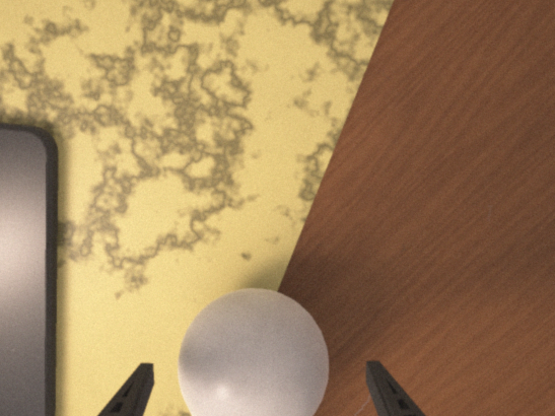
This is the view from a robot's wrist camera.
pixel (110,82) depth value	19.8 cm
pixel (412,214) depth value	20.9 cm
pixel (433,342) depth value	22.2 cm
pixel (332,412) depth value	23.0 cm
